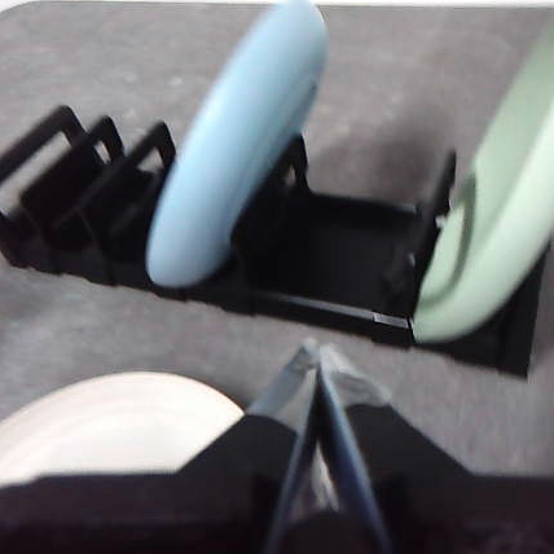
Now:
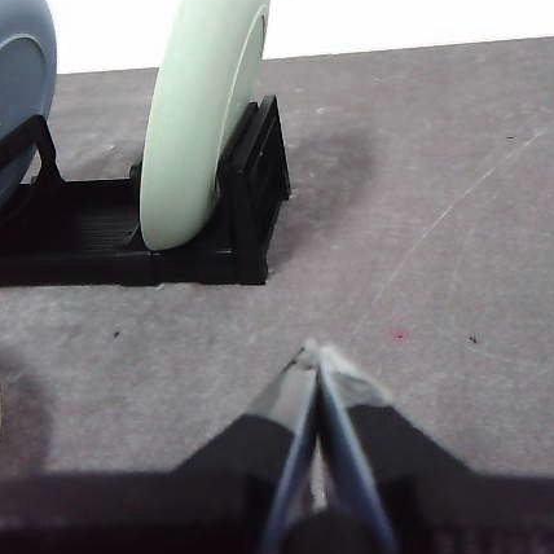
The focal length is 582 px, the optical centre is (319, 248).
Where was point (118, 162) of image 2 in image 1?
[355, 155]
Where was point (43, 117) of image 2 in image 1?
[302, 137]
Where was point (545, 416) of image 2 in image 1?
out of view
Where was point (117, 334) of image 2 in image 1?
hidden
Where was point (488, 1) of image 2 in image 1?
out of view
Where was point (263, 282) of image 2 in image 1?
[525, 375]
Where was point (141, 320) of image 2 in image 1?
[396, 396]
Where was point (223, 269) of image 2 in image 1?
[483, 355]
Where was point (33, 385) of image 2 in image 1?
hidden
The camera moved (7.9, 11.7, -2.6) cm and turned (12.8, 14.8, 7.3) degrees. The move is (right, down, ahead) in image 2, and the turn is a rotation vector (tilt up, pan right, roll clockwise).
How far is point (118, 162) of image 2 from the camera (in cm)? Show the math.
In image 1: (355, 155)
Lens distortion: small
Corrected for the turn = (355, 155) rotated by (-12.8, -14.8, -7.3) degrees = (199, 292)
Disparity in y = 292 − 162 = 130 px
Pixels from centre = 292 − 248 = 44 px
Depth = (focal length × move down − pixels from centre × move ahead) ÷ disparity = (582 × 11.7 − 44 × (-2.6)) ÷ 130 = (6809.4 − (-114.4)) ÷ 130 = 6923.8 ÷ 130 = 53.3 cm
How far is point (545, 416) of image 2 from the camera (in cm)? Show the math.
In image 1: out of view, so can't triangulate
Estimated depth ≈ 25.7 cm
